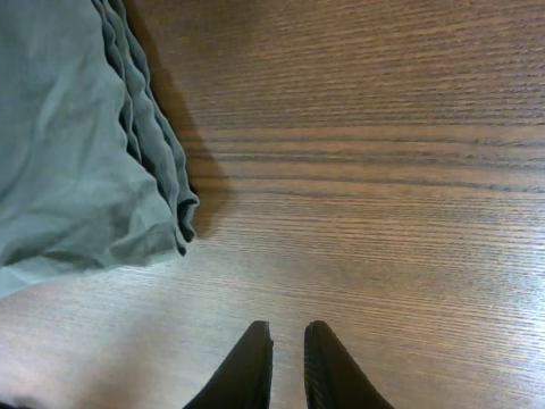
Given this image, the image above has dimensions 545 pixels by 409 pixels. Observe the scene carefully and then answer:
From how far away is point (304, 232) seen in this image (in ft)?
0.695

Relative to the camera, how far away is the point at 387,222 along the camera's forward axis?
18.8 centimetres

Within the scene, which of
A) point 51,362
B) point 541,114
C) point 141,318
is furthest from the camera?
point 51,362

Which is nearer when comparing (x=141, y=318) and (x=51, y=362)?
(x=141, y=318)

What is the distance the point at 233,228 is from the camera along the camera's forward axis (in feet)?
0.763

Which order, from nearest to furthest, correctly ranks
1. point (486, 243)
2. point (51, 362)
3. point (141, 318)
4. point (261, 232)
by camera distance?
point (486, 243) < point (261, 232) < point (141, 318) < point (51, 362)

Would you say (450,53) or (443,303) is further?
(443,303)

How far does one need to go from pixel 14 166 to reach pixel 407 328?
258 mm

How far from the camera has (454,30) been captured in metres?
0.144

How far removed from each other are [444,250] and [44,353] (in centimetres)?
43.5

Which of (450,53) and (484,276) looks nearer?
(450,53)

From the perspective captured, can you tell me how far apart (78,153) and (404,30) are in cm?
18.9

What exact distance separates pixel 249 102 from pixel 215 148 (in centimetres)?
3.6

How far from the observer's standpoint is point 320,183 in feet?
0.641

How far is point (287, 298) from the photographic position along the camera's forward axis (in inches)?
9.34

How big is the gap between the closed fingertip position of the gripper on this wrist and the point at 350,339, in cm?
15.1

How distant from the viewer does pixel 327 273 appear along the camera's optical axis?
21.7cm

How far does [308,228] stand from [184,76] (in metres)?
0.109

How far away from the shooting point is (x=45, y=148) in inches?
8.83

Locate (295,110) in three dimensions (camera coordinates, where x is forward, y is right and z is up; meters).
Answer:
(0.185, 0.012, 0.047)

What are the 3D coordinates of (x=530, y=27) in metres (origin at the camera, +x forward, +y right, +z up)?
(0.134, 0.098, 0.067)

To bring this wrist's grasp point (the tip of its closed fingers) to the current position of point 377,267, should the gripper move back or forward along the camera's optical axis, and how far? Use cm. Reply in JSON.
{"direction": "forward", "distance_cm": 10.6}

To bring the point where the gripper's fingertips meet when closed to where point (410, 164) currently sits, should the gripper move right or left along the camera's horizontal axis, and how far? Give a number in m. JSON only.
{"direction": "right", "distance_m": 0.062}

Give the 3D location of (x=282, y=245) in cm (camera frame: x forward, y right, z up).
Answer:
(22.2, 0.6, -2.5)

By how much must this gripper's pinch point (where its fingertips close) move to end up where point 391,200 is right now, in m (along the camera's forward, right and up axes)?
(0.088, 0.056, 0.036)

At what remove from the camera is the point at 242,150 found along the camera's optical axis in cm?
20.7

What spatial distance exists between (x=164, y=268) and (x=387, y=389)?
0.574ft
